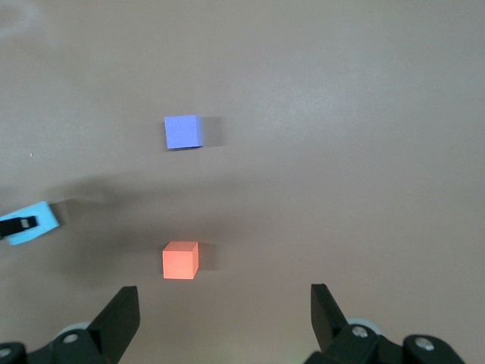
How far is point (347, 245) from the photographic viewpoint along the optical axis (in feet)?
2.09

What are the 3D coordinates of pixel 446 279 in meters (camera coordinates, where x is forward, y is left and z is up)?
(0.639, -0.445, -0.212)

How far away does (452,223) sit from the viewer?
2.028 ft

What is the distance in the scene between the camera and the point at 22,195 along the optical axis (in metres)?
0.65

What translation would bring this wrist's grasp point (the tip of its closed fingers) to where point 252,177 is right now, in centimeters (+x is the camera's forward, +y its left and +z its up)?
(45.9, -2.8, 7.3)

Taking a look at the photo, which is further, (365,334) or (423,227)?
(423,227)

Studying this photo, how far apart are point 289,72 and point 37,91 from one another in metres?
0.53

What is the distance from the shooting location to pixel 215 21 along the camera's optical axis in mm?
575

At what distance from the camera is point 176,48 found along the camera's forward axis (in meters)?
0.59

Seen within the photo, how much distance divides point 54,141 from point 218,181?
366 millimetres

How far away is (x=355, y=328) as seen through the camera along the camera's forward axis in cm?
10.4

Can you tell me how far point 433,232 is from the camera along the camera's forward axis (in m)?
0.62

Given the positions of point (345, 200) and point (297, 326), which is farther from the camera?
point (297, 326)

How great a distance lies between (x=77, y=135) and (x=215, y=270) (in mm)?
421

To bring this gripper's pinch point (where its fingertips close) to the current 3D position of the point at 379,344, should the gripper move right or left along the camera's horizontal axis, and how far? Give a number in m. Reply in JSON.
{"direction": "right", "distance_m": 0.057}

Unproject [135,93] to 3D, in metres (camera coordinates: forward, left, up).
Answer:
(0.605, 0.225, 0.185)

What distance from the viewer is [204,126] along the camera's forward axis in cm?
61.0

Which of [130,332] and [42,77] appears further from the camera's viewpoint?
[42,77]

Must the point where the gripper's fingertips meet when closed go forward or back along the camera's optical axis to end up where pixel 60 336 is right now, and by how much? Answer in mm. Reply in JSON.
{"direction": "back", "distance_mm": 58}

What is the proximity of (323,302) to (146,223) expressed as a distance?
583 mm

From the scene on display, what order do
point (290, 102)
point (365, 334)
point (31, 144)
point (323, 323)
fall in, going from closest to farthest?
point (365, 334) < point (323, 323) < point (290, 102) < point (31, 144)

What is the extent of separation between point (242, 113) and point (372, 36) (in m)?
0.29

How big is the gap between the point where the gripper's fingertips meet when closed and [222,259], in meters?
0.51

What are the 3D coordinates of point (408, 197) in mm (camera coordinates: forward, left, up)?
(614, -345, -30)

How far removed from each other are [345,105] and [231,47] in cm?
25.7

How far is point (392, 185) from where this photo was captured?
611 mm

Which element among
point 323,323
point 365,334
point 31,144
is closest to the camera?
point 365,334
